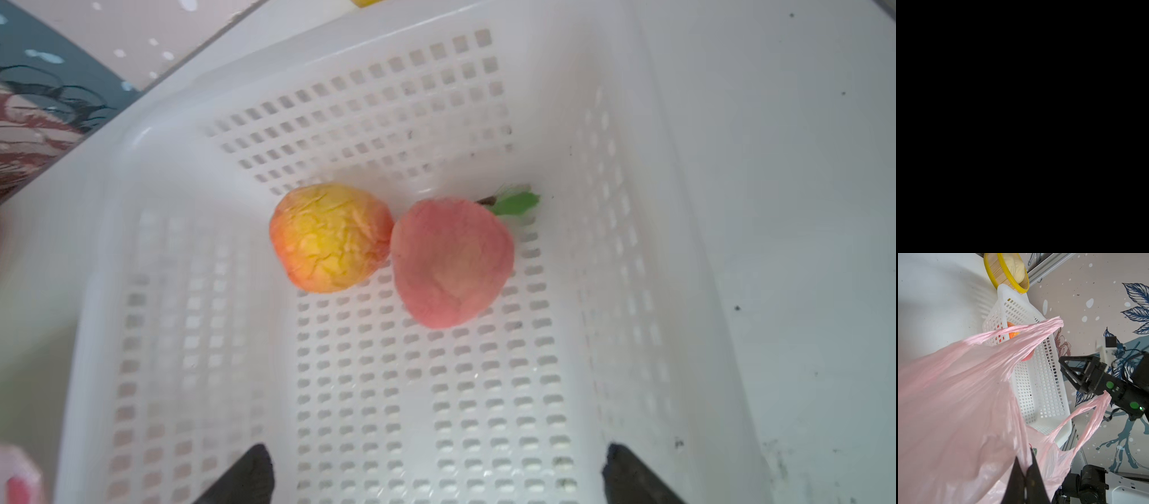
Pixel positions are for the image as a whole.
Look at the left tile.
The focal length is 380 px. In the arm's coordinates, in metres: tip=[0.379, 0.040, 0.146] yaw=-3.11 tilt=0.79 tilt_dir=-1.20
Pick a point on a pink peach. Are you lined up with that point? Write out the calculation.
Pink peach: pixel (451, 263)
Where the gripper would land, going straight down: (509, 408)
Gap right in the picture: about -0.017 m
Gap up in the picture: about 0.065 m
Picture right, in the arm's axes = (cos(yaw), sin(yaw)) = (cos(-3.11), sin(-3.11)) = (-1.000, -0.032)
Picture up, in the arm's axes = (-sin(yaw), cos(yaw)) = (0.032, -1.000)
Move = gap right * picture right + gap up * picture up = -0.017 * (-1.000, -0.032) + 0.065 * (0.032, -1.000) = (0.019, -0.064) m
Target = tip + move = (0.379, 0.040) + (0.019, -0.064) = (0.398, -0.024) m
Length of the move = sqrt(0.019^2 + (-0.064)^2) = 0.067 m
Lined up (within 0.02 m)? 0.067 >= 0.02, so no
